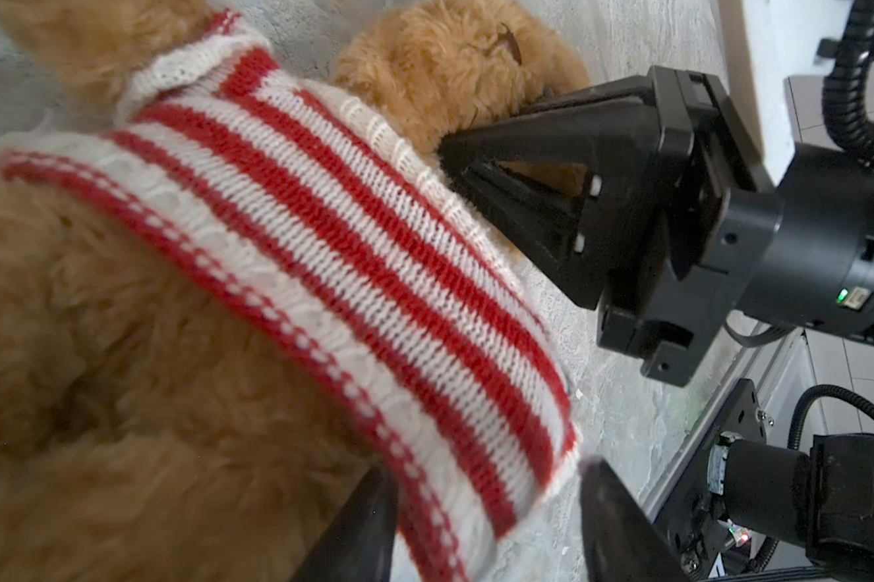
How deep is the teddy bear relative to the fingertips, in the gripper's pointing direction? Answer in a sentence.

The teddy bear is 0.019 m ahead.

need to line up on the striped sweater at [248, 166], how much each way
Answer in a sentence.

Adjust 0.056 m left and 0.053 m up.

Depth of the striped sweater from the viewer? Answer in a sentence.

The striped sweater sits about 0.106 m away.

